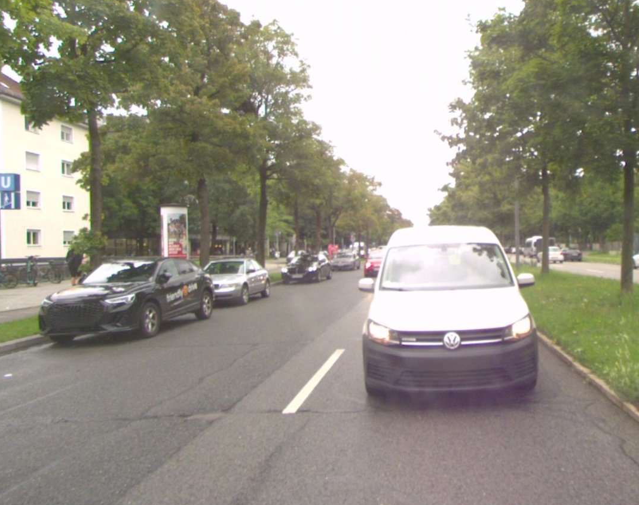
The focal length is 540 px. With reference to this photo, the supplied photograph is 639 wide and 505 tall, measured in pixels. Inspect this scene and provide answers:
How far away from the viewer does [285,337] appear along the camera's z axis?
10.8 meters

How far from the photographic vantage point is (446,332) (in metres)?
4.95

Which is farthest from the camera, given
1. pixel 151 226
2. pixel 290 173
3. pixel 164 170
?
pixel 151 226

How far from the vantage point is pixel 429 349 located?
15.7 ft

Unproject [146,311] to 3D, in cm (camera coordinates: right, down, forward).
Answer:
(-312, 112, 1127)

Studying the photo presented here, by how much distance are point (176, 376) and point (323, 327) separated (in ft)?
13.8

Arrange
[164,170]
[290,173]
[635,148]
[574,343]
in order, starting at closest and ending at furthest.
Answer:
[574,343], [635,148], [164,170], [290,173]

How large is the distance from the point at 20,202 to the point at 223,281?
42.8 ft

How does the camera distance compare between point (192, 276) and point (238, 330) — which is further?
point (192, 276)

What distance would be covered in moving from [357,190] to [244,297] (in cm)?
3362

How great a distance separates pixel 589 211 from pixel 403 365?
2746 inches

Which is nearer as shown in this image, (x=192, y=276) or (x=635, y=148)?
(x=635, y=148)

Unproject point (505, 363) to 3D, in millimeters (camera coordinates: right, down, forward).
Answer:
(1696, 1008, 4677)

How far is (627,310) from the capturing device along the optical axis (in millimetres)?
9615

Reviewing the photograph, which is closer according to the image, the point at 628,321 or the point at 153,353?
the point at 628,321

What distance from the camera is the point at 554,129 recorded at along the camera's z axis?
11472mm

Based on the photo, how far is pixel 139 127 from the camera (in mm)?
22219

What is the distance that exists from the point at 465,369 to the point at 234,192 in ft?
186

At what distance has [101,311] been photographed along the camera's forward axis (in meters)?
10.7

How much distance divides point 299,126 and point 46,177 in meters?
29.7

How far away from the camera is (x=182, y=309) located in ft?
41.1

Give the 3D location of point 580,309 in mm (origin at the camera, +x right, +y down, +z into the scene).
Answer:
(5473, 1192, 10532)

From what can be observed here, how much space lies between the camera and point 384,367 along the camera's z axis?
494cm
